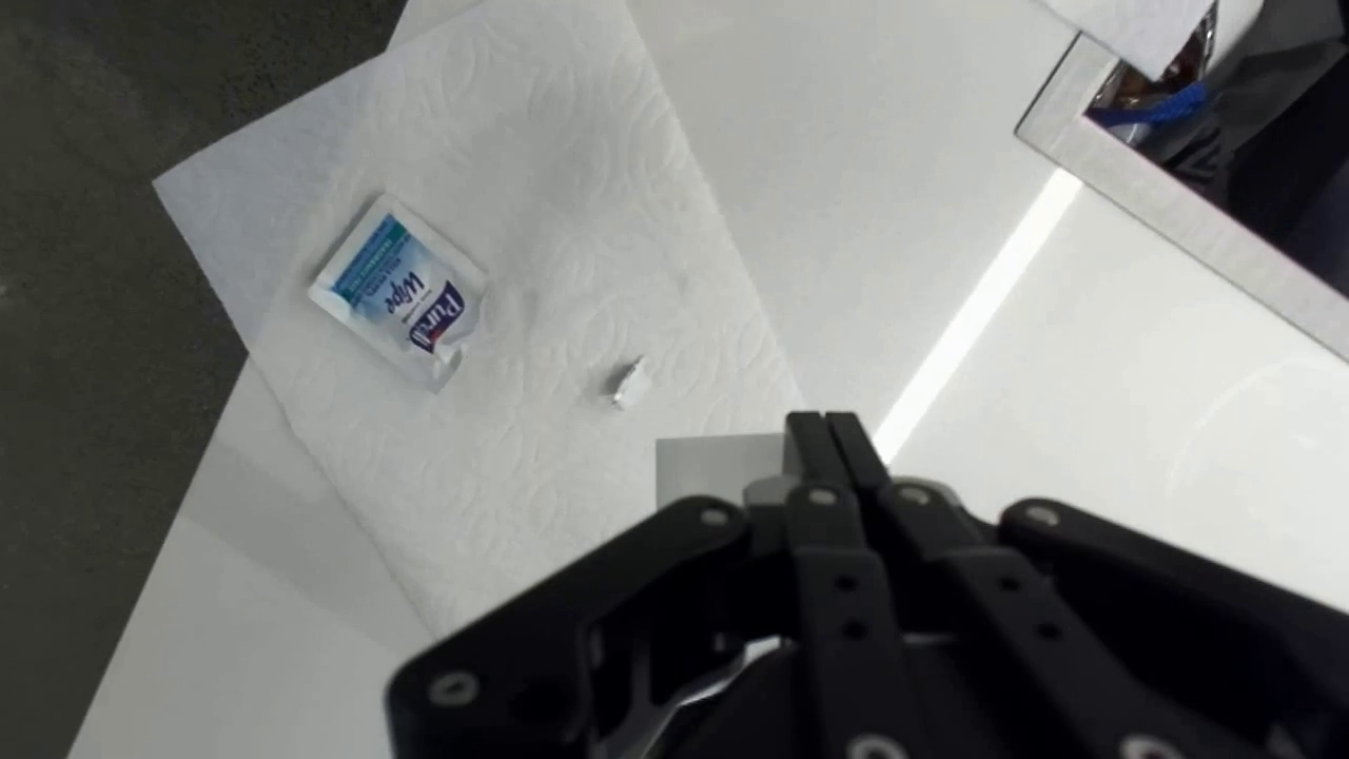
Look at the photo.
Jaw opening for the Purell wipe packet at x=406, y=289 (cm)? about 5.5 cm
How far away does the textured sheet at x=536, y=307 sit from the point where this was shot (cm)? about 28.8 cm
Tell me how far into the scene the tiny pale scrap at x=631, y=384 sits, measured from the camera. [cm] about 29.6 cm
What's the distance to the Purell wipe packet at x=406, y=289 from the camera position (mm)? about 280 mm
